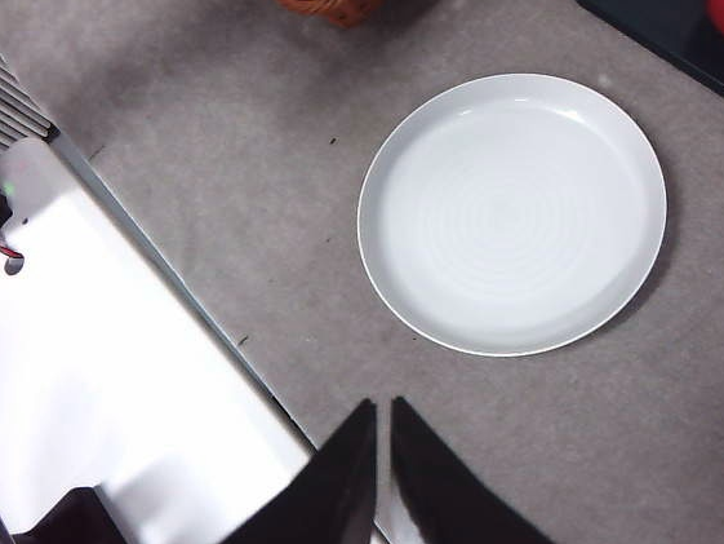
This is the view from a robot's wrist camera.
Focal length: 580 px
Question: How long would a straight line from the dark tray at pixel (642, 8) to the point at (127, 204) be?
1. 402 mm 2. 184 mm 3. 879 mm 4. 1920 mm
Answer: 1

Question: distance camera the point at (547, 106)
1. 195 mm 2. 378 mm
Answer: 2

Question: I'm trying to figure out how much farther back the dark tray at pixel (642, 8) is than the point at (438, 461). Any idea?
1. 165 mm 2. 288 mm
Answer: 2

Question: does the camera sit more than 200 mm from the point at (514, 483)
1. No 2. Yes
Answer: 2

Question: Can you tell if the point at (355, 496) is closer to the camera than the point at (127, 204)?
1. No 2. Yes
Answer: 2

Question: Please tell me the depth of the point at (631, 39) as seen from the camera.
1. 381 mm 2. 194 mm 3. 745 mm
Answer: 1

